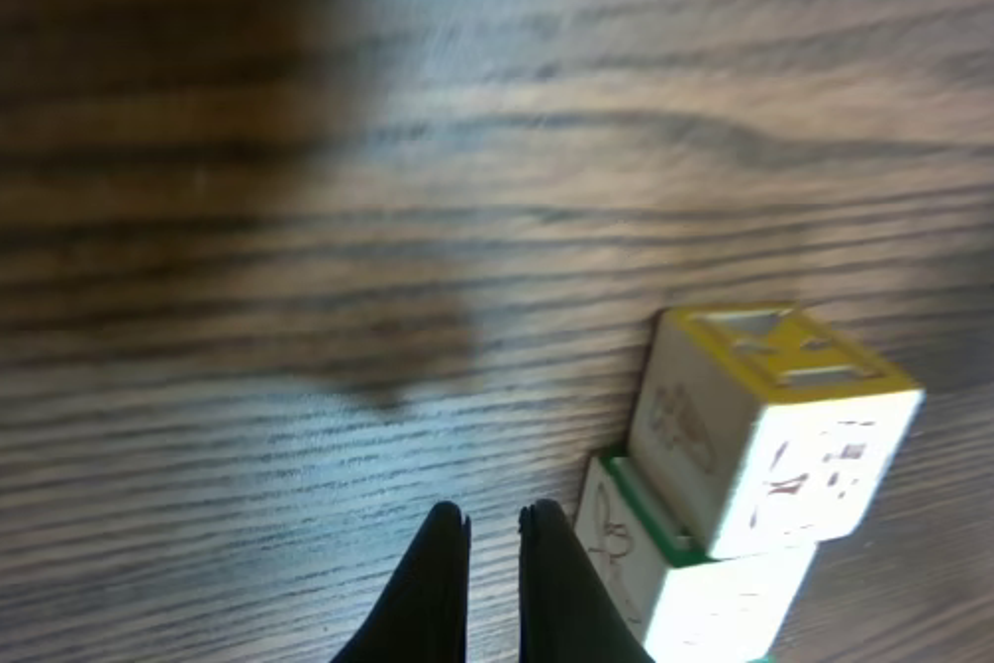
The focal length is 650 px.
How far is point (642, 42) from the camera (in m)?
0.090
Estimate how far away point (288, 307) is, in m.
0.093
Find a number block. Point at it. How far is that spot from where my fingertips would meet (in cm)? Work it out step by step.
Where the fingertips would meet: at (478, 536), depth ≈ 9.5 cm
Number block: at (775, 408), depth ≈ 9.0 cm
Forward = object depth - fingertip depth = 9.0 - 9.5 = -0.5 cm
Right of the fingertips ≈ 4.2 cm
Down from the fingertips ≈ -2.0 cm
Straight-line distance = sqrt(forward^2 + right^2 + down^2) = sqrt((-0.5)^2 + 4.2^2 + (-2.0)^2) = 4.7 cm
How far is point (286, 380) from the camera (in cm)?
9.8
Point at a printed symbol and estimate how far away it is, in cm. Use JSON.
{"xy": [612, 547], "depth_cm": 11.8}
